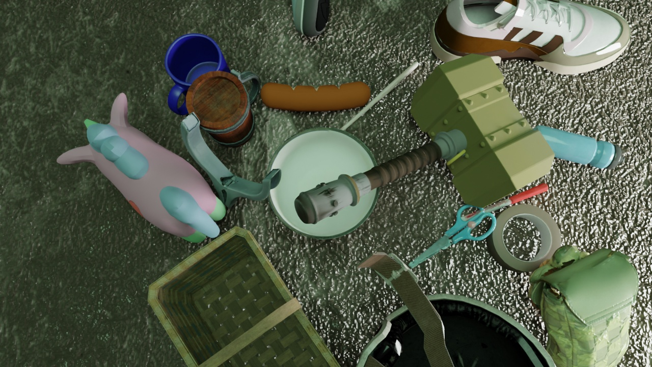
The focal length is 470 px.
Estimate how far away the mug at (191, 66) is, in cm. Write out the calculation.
Edges: (167, 102), (220, 49)
Actual span: about 11.0 cm
Apparent span = sqrt((220 - 167)^2 + (102 - 49)^2) = 75 px
Distance from the camera = focal length * actual span / apparent span = 470 * 11.0 / 75 = 68.9 cm
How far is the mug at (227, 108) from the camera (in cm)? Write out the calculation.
Edges: (222, 71), (223, 145)
Actual span: about 10.5 cm
Apparent span = sqrt((223 - 222)^2 + (145 - 71)^2) = 74 px
Distance from the camera = focal length * actual span / apparent span = 470 * 10.5 / 74 = 66.7 cm
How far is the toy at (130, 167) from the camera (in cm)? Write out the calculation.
Edges: (84, 120), (218, 220)
Actual span: about 21.9 cm
Apparent span = sqrt((218 - 84)^2 + (220 - 120)^2) = 167 px
Distance from the camera = focal length * actual span / apparent span = 470 * 21.9 / 167 = 61.6 cm
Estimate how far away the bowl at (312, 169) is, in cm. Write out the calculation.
Edges: (323, 127), (323, 239)
Actual span: about 15.6 cm
Apparent span = 239 - 127 = 112 px
Distance from the camera = focal length * actual span / apparent span = 470 * 15.6 / 112 = 65.5 cm
